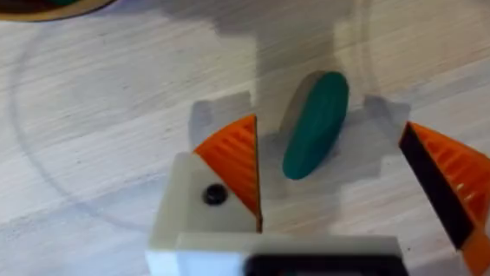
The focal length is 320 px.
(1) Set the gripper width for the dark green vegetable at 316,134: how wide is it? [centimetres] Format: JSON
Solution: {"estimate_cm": 3.1}
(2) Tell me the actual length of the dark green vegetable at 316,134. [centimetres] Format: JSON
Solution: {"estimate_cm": 8.8}
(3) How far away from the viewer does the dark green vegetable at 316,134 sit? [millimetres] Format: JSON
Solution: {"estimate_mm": 234}
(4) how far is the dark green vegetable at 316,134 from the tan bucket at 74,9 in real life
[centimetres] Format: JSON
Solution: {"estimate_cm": 16.8}
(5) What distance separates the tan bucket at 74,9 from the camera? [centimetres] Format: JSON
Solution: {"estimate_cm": 13.3}
